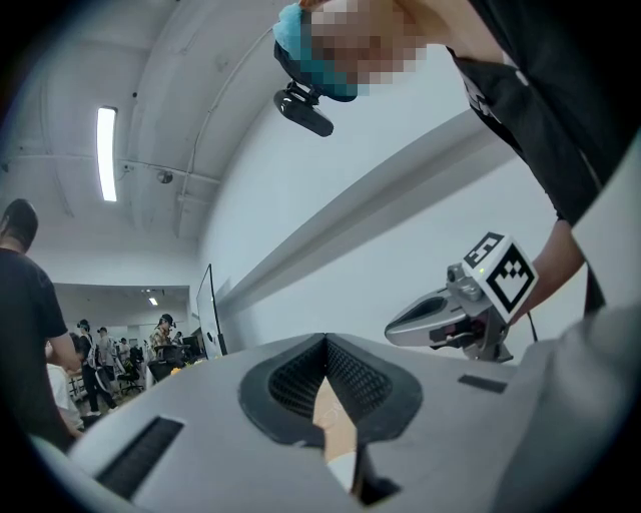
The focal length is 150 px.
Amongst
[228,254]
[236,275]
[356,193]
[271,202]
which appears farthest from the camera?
[228,254]

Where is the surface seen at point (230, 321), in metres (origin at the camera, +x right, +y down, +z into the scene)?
(-1.130, 0.796, 1.623)

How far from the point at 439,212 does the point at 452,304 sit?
0.430 meters

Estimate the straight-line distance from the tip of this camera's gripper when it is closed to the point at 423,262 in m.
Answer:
0.501

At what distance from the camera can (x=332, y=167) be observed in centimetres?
53.5

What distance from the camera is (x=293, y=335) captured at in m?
0.882

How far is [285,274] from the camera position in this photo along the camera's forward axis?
93.1cm

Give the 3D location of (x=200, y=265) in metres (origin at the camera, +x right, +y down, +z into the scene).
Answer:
(-2.150, 0.144, 2.256)

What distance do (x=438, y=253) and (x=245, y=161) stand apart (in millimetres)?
1552

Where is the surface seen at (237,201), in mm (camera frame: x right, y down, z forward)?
(-723, -472, 1156)

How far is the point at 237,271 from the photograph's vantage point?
105.2 cm

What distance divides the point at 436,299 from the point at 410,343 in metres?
0.075

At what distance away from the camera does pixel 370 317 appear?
58.7 centimetres

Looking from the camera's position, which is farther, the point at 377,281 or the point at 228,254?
the point at 228,254

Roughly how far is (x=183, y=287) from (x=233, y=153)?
8.019ft

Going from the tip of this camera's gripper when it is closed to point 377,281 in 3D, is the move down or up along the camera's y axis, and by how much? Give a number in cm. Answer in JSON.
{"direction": "down", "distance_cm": 4.3}

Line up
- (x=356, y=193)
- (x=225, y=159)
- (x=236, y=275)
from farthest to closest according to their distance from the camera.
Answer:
(x=225, y=159) → (x=236, y=275) → (x=356, y=193)

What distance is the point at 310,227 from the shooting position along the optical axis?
66.0cm

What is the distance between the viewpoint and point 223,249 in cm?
132.3

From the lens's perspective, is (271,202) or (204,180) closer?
(271,202)

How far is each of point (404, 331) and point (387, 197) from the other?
0.533 metres

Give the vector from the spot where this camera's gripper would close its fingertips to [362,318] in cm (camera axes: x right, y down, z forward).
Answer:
(16.2, 20.9, 49.9)

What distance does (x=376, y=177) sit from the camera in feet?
1.548

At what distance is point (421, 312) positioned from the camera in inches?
7.55

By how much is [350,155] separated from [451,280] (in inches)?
20.29

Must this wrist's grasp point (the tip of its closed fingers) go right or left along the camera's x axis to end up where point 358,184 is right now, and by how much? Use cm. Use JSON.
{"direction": "right", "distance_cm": 11.5}

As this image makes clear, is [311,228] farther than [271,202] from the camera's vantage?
No
